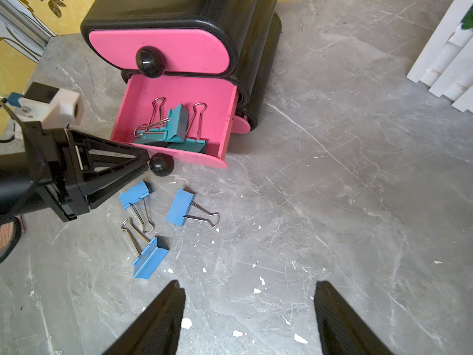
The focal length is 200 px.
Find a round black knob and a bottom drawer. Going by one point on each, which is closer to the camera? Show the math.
Round black knob: pixel (150, 59), depth ≈ 22.1 cm
Bottom drawer: pixel (184, 90), depth ≈ 30.6 cm
Depths: 22.1 < 30.6
Closer: round black knob
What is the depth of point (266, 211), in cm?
30.5
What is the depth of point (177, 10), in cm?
19.7
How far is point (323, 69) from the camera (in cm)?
36.2
